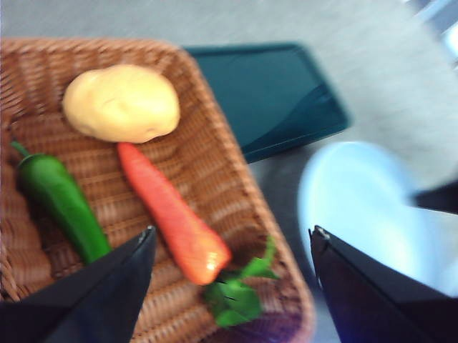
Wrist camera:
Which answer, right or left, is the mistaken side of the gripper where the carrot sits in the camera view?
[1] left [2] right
[2] right
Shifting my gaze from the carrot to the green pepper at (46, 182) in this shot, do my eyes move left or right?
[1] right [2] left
[2] left
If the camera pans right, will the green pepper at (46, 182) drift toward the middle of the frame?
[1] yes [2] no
[2] no
